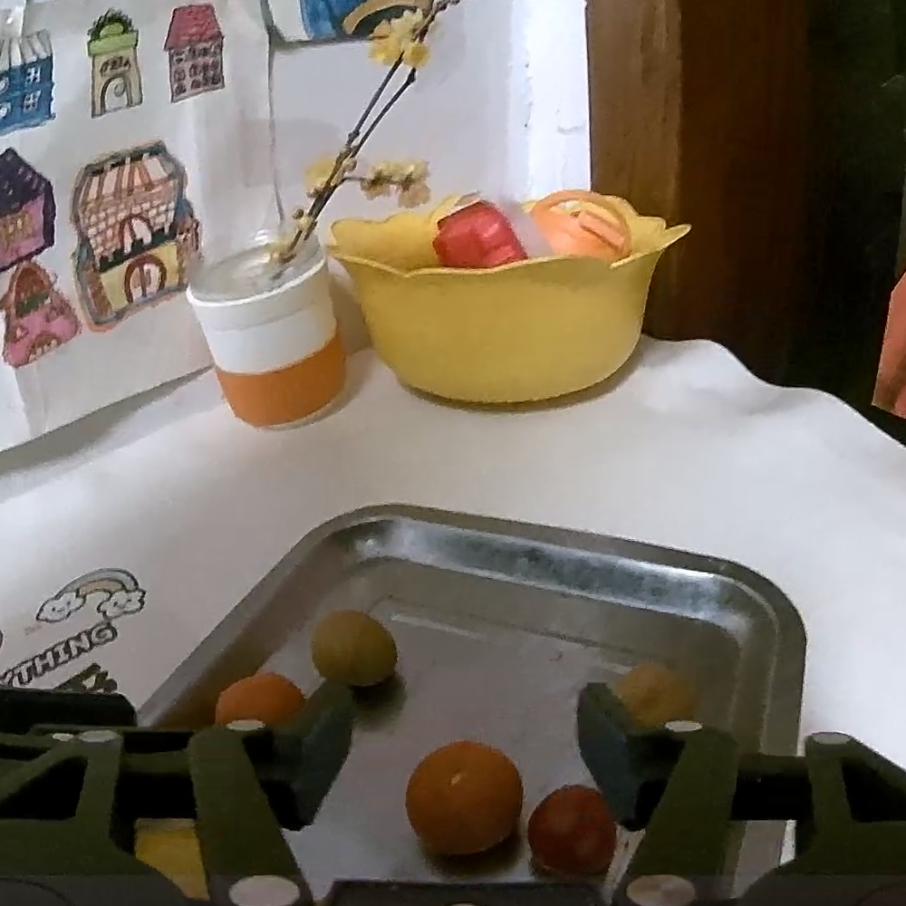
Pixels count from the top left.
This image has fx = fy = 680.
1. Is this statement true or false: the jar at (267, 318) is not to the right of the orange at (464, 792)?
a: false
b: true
b
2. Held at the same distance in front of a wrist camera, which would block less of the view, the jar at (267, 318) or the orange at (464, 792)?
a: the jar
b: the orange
b
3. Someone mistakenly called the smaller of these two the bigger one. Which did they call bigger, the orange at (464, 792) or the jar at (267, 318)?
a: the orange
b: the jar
a
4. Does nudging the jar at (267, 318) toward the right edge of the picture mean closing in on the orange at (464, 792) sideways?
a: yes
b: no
a
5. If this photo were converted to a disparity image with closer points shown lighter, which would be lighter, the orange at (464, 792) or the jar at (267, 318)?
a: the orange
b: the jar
a
